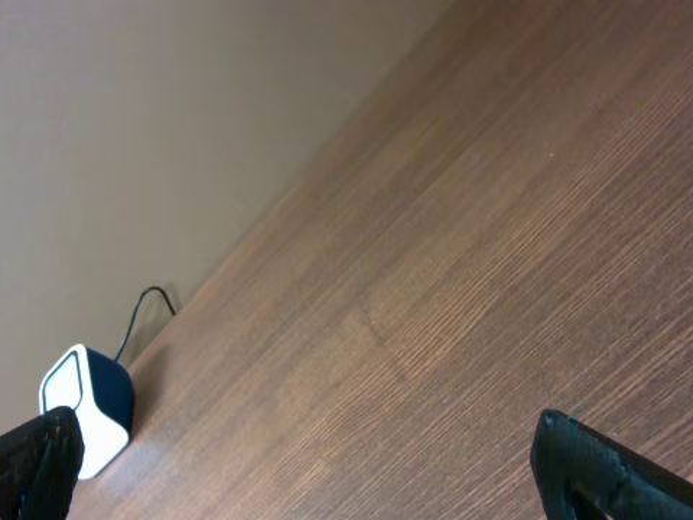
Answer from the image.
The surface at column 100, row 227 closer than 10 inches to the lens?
No
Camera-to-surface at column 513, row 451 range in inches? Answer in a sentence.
The distance from the camera to the surface at column 513, row 451 comes out to 8.8 inches.
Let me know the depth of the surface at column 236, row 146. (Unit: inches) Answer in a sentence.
The distance from the camera to the surface at column 236, row 146 comes out to 22.7 inches.
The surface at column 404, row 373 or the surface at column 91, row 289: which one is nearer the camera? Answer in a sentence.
From the camera's viewpoint, the closer of the surface at column 404, row 373 and the surface at column 91, row 289 is the surface at column 404, row 373.
